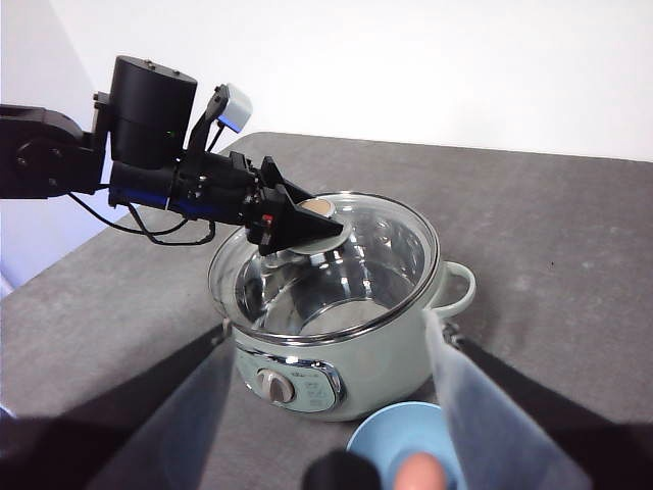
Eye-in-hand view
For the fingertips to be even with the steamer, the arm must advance 0.213 meters.
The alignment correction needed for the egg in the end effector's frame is 0.071 meters to the right and 0.239 meters down.
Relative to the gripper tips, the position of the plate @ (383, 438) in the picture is lower.
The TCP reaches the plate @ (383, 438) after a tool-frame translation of 0.044 meters to the right, 0.238 meters down and 0.205 meters forward.
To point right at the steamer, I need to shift 0.011 meters to the right and 0.159 meters down.
